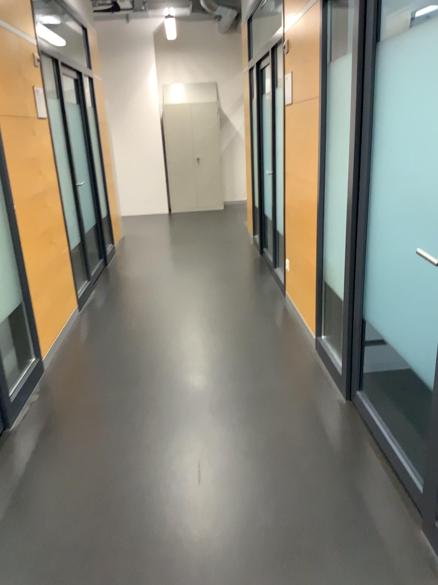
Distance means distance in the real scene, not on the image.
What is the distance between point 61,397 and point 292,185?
7.20 feet

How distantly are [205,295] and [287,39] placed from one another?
2.22 meters

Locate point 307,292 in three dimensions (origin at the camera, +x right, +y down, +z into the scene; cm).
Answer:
(66, 5, 353)

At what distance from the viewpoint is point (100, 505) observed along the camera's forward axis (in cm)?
198

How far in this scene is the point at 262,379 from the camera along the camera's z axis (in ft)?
9.55

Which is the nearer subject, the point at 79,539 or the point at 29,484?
the point at 79,539

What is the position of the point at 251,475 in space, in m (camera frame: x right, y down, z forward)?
(0.14, 0.82, 2.11)

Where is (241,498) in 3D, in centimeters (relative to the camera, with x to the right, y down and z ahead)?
(10, 87, 198)

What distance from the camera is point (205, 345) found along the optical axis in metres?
3.42

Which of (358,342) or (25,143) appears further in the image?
(25,143)

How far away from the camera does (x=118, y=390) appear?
9.39 ft

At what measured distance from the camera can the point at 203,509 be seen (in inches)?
75.9

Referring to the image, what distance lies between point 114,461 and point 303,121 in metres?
2.41

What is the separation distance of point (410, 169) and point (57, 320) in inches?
104

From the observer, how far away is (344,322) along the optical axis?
8.31 feet

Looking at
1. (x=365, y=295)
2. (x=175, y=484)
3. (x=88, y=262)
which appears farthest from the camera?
(x=88, y=262)

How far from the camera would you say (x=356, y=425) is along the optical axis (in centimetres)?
242

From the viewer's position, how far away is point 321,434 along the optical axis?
236 cm

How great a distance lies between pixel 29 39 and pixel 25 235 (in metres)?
1.31

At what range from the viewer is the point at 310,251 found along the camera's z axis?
3.35m

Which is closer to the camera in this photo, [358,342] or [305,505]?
[305,505]

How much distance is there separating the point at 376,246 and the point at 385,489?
102cm

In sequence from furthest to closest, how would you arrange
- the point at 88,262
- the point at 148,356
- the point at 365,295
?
1. the point at 88,262
2. the point at 148,356
3. the point at 365,295
